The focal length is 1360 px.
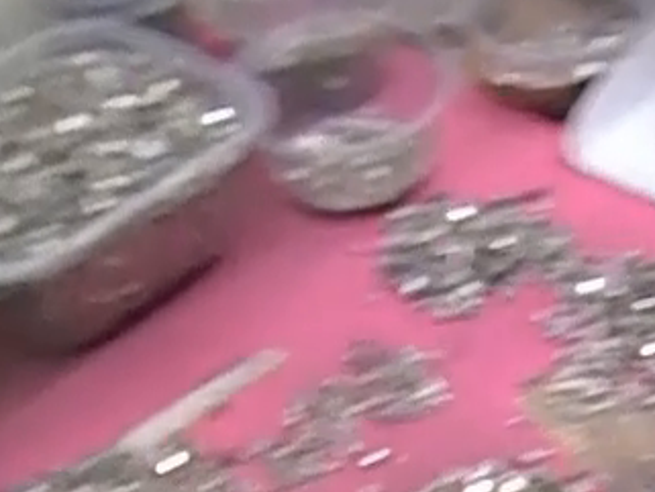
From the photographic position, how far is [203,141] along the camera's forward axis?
65.4 centimetres

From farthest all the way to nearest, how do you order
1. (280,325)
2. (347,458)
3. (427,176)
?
1. (427,176)
2. (280,325)
3. (347,458)

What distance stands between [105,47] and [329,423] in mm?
257

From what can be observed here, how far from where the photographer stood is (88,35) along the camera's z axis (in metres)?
0.739

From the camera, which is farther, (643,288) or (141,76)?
(141,76)

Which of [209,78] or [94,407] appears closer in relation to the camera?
[94,407]

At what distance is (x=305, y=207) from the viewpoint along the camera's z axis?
2.281 feet

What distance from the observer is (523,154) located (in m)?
0.698

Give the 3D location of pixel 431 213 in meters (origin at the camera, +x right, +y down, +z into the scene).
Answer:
(0.052, -0.016, 0.678)

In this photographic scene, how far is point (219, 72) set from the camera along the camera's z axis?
683mm

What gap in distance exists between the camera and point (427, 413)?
0.578 meters

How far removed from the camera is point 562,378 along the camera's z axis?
58.4 cm

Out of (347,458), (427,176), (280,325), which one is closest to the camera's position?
(347,458)

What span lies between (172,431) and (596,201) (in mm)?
236

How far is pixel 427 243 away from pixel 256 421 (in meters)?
0.127

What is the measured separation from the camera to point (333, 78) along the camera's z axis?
0.761 metres

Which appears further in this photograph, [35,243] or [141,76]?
[141,76]

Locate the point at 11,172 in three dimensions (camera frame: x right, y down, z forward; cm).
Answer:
(-14.3, -3.4, 63.2)

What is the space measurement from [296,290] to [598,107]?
0.647 ft

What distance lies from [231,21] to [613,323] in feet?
0.988

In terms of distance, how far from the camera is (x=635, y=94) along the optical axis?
725 millimetres

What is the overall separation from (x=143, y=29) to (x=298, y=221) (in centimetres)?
14.4

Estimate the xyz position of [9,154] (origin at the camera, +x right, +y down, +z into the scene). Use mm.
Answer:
(-148, -43, 647)
